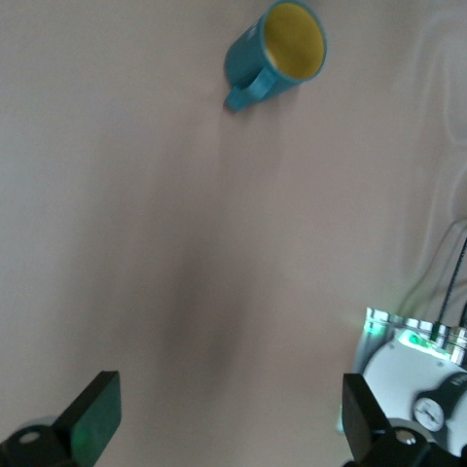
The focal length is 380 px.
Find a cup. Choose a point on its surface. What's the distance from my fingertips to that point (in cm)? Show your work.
Where the fingertips would meet: pixel (232, 380), depth ≈ 16.4 cm
Cup: pixel (279, 53), depth ≈ 41.8 cm
Forward = object depth − fingertip depth = 41.8 − 16.4 = 25.4 cm
Right of the fingertips ≈ 3.7 cm
Down from the fingertips ≈ -26.7 cm
Distance = √(forward² + right² + down²) = √(25.4² + 3.7² + (-26.7)²) = 37.0 cm
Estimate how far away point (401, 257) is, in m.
0.616
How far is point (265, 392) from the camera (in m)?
0.503
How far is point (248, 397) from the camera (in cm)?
49.1
